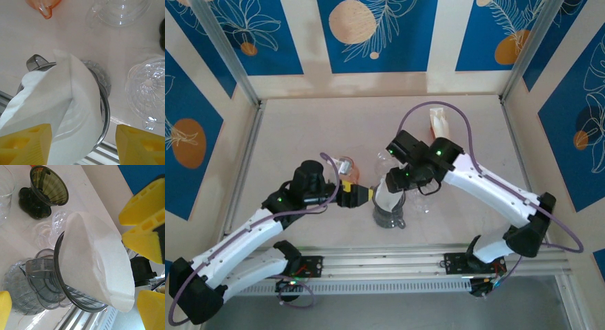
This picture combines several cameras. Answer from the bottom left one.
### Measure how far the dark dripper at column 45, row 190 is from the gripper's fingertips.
around 0.335 m

